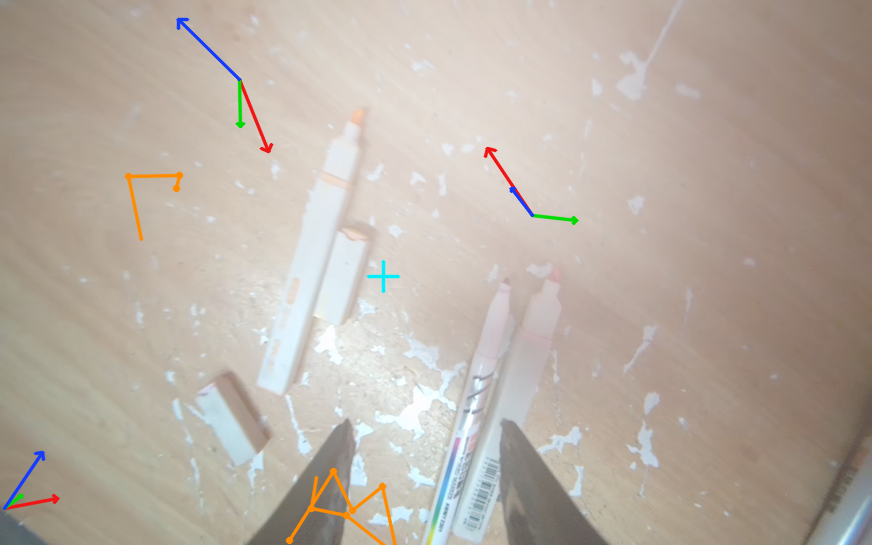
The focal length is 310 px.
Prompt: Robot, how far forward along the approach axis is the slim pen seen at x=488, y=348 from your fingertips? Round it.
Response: It's 0.04 m.

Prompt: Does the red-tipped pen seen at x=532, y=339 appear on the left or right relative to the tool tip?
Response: The answer is right.

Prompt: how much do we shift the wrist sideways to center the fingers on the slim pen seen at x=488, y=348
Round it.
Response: Something like 0.03 m right.

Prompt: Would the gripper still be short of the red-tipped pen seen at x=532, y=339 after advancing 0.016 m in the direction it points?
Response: yes

